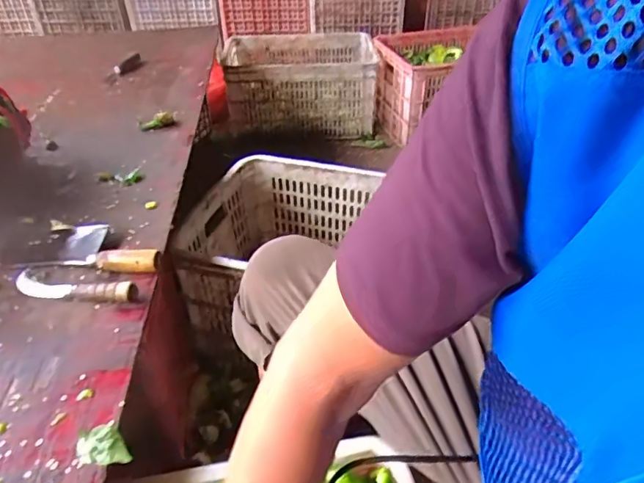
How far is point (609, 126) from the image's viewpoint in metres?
0.19

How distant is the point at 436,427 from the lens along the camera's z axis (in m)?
0.45

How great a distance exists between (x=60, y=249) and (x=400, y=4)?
4.740 ft

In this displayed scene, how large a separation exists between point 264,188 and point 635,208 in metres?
0.93

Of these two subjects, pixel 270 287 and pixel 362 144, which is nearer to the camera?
pixel 270 287

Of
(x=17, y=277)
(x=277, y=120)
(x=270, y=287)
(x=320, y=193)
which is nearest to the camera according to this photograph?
(x=270, y=287)

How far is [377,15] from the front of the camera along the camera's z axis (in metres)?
1.70

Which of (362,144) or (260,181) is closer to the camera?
(260,181)

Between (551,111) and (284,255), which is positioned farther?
(284,255)

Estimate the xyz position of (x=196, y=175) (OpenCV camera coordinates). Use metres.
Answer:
(-0.404, -0.212, 1.619)

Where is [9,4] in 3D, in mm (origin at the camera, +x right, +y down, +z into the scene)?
(-1171, -890, 1882)

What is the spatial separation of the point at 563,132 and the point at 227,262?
64.6 cm

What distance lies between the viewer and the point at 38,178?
81.6 cm

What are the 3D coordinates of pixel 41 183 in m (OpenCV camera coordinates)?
(-0.458, -0.095, 0.818)

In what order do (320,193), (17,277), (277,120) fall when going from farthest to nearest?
(277,120) > (320,193) > (17,277)

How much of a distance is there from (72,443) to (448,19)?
1819mm

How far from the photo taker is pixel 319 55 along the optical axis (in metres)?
1.71

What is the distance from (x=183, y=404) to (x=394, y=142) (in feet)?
3.74

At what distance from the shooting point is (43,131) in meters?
0.96

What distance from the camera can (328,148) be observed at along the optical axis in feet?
5.41

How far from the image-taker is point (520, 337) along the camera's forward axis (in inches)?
10.28

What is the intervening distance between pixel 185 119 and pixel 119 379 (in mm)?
657

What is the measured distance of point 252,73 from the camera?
1476 mm
